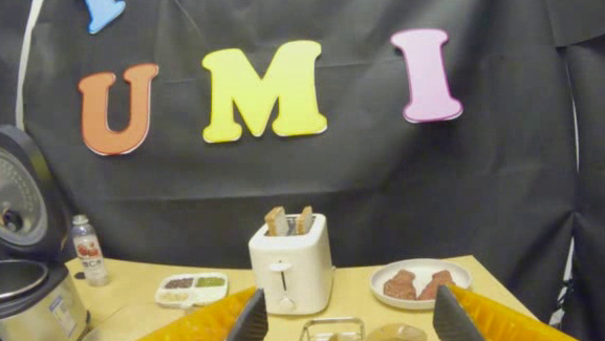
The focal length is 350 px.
<question>Estimate the distance between the camera and the point at (241,78).</question>
<answer>90.5 centimetres.</answer>
<question>Estimate the distance between the camera and the point at (571,97).</question>
<answer>75.6 centimetres.</answer>
<question>Estimate the distance between the camera and the toaster at (292,264).</question>
<answer>53.3 centimetres.</answer>
<question>Estimate the distance between the camera and the point at (567,116).</question>
<answer>75.7 centimetres.</answer>
<question>Estimate the distance between the camera and the point at (86,192).</question>
<answer>89.7 centimetres.</answer>
<question>Estimate the distance between the camera and the point at (210,158).</question>
<answer>91.7 centimetres.</answer>
<question>What's the z-distance of the point at (60,246) from the camera?</question>
<answer>42.0 centimetres.</answer>
<question>How far is the point at (481,67) from where the picture was taken?</question>
<answer>81.4 centimetres.</answer>
